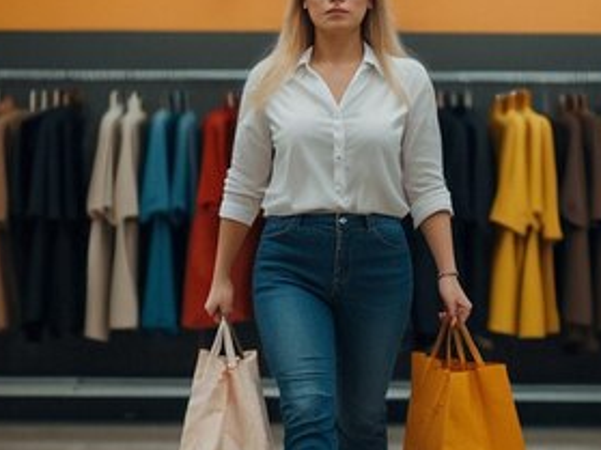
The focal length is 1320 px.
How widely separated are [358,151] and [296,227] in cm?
23

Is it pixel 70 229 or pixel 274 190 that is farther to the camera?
pixel 70 229

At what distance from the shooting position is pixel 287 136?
3099 mm

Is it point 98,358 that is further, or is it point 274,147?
point 98,358

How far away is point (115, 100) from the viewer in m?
6.46

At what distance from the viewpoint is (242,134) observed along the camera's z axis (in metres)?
3.19

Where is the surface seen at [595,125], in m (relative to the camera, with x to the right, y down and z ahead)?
(1.37, -0.46, 6.09)

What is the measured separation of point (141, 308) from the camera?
6.30 metres

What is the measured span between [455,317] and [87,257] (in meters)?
3.46

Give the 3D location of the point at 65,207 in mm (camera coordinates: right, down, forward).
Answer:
(-1103, -81, 6230)

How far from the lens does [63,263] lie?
6.27 metres

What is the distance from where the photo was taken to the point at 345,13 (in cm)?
313

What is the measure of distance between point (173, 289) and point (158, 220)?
0.33 metres

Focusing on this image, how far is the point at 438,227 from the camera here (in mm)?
3217

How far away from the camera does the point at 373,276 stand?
309 centimetres

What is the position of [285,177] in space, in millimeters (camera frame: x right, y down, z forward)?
(-35, -111, 3100)

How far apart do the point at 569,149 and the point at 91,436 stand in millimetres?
2621

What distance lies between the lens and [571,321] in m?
6.06

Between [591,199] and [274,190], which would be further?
[591,199]

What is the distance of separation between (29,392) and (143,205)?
114cm

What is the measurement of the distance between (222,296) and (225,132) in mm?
3020
